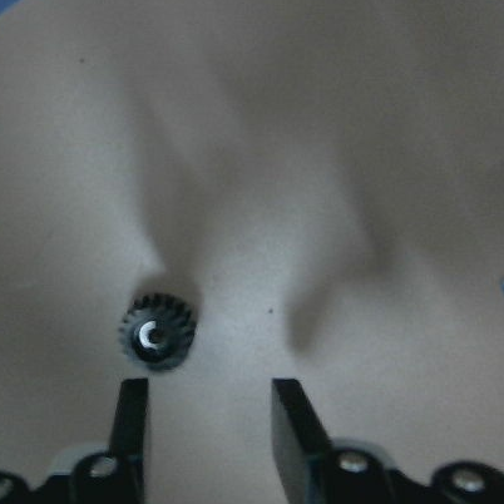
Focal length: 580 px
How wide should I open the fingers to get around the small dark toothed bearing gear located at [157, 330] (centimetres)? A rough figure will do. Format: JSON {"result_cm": 2}
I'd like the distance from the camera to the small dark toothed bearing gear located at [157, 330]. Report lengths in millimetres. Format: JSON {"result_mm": 175}
